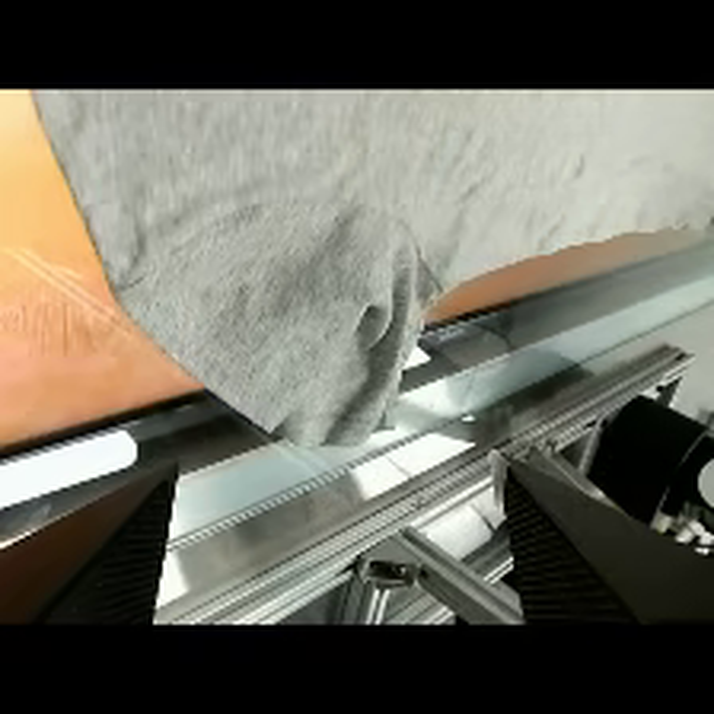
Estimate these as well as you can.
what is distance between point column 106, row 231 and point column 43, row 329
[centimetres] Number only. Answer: 4.3
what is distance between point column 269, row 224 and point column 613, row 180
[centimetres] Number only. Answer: 34.3
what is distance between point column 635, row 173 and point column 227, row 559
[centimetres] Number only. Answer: 42.3
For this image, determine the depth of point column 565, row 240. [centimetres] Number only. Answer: 55.5
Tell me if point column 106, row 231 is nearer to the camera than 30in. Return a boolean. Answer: true
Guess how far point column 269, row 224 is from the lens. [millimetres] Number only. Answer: 328
